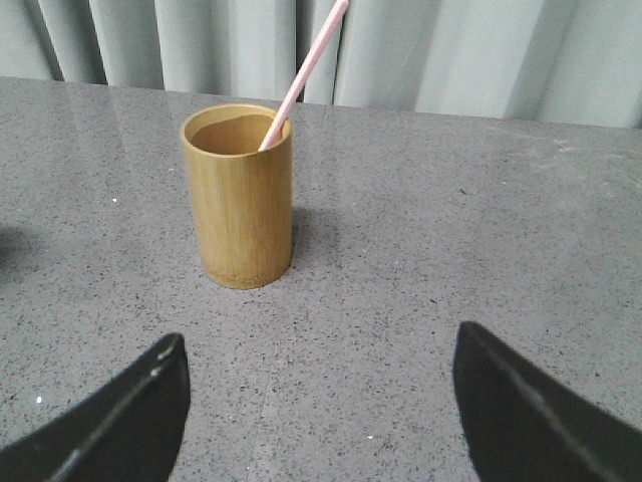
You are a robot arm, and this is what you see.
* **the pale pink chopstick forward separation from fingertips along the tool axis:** 0.274 meters
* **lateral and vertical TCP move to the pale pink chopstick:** left by 0.033 meters; up by 0.021 meters
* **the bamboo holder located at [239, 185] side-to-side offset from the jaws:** left by 0.059 meters
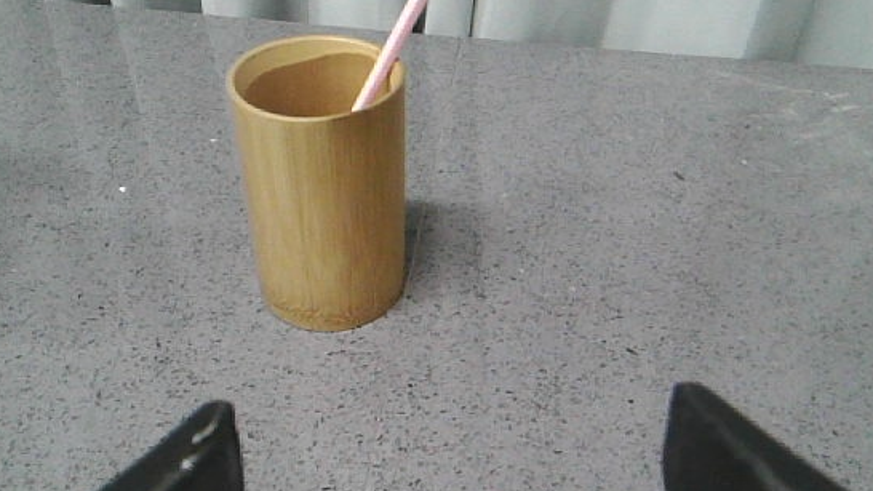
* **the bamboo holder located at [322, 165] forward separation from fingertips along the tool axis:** 0.232 meters
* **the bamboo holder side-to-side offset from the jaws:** left by 0.059 meters
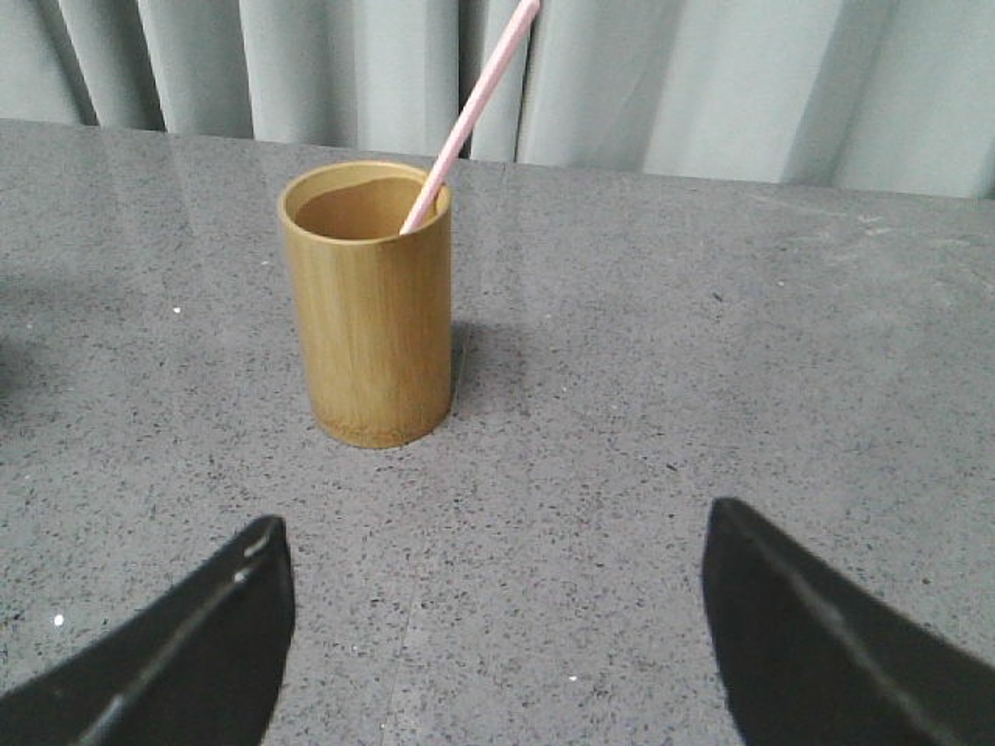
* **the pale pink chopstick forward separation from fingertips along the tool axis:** 0.270 meters
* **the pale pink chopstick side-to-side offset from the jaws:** right by 0.006 meters
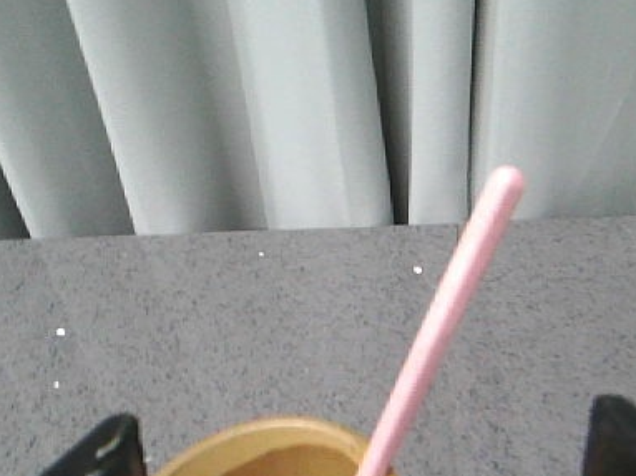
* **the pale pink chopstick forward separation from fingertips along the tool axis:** 0.092 meters
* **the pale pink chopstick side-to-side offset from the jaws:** right by 0.031 meters
